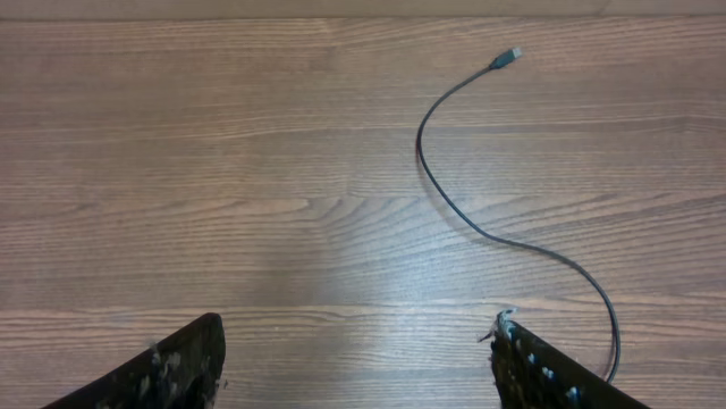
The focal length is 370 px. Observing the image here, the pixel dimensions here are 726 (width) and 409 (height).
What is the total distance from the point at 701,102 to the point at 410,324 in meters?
0.48

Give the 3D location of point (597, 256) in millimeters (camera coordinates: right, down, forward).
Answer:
(275, 60, 432)

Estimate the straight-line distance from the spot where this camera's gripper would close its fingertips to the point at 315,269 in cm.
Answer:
33.3

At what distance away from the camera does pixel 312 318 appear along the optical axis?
1.341 feet

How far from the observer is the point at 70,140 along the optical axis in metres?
0.45

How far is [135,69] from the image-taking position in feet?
1.57

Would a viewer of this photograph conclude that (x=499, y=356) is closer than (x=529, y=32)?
Yes

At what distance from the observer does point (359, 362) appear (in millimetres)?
399

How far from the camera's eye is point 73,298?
16.06 inches

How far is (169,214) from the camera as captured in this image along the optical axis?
433 mm

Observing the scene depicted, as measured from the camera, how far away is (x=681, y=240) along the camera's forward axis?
0.44 meters

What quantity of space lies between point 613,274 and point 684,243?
0.10 m

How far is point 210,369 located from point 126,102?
0.49 m

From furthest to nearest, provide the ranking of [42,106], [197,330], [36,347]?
[42,106] > [36,347] > [197,330]

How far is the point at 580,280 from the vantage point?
425 millimetres

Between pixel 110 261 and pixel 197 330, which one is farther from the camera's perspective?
pixel 110 261

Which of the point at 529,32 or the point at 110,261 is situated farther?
the point at 529,32

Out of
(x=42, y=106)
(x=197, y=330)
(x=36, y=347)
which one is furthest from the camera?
(x=42, y=106)

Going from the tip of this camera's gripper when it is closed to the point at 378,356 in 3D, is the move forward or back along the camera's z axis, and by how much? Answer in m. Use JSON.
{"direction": "forward", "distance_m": 0.306}

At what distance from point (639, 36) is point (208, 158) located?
60.3 centimetres

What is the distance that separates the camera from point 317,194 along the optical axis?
443 mm

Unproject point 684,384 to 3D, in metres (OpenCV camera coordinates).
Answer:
(0.351, 0.196, 0.400)

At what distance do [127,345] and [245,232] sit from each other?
0.17 metres

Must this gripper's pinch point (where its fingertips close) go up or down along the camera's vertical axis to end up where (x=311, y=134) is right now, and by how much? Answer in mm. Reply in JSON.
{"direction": "up", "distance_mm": 122}

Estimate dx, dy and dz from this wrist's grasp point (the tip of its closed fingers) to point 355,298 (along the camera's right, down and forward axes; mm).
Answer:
(-10, 70, 319)

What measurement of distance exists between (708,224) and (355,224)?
0.43m

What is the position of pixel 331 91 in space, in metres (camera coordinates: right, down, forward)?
(-0.043, -0.147, 0.476)
